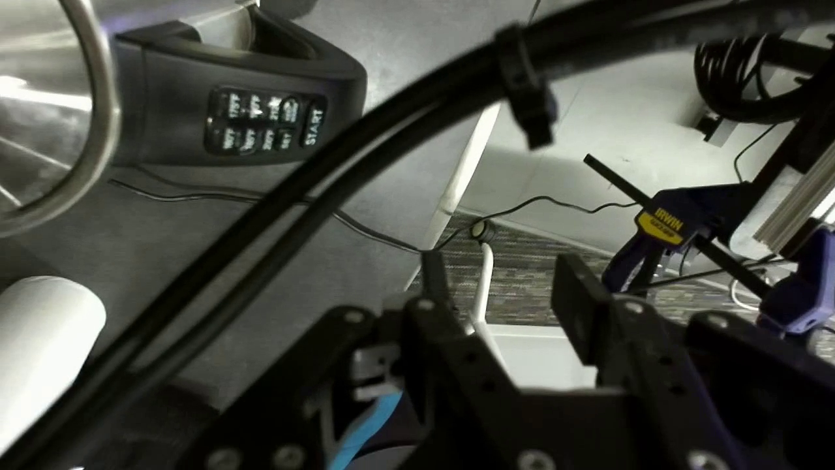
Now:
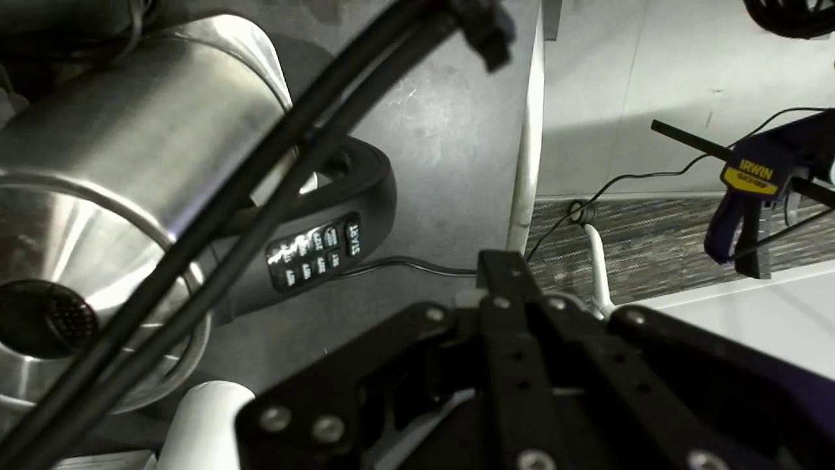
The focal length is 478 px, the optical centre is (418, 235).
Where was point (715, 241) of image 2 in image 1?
[613, 276]
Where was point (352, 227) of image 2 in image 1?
[316, 111]
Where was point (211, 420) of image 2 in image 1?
[38, 320]
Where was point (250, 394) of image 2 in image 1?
[101, 307]
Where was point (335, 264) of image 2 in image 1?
[284, 145]
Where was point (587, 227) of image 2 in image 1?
[484, 245]
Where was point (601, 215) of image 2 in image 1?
[498, 239]
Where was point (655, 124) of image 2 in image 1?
[588, 158]
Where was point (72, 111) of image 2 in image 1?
out of view
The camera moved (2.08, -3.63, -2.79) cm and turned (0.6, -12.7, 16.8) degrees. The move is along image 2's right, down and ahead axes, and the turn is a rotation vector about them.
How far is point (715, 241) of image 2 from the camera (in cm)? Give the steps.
Match in image 1: (613, 276)
Lens distortion: small
Without the rotation = (613, 276) rotated by (-0.6, 12.7, -16.8) degrees = (755, 204)
Shift in x = 755 - 715 = 40 px
Pixels from centre = 755 - 418 = 337 px
Depth = (focal length · move right - pixels from centre · move ahead) / shift = (478 · 2.08 - 337 · (-2.79)) / 40 = (994.24 - (-940.23)) / 40 = 1934.47 / 40 = 48.4 cm
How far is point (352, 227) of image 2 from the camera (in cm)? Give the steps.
Match in image 1: (316, 111)
Lens distortion: small
Without the rotation = (316, 111) rotated by (-0.6, 12.7, -16.8) degrees = (393, 138)
Shift in y = 138 - 227 = -89 px
Pixels from centre = 138 - 235 = -97 px
Depth = (focal length · move down - pixels from centre · move ahead) / shift = (478 · (-3.63) - (-97) · (-2.79)) / (-89) = (-1735.14 - 270.63) / (-89) = -2005.77 / (-89) = 22.5 cm
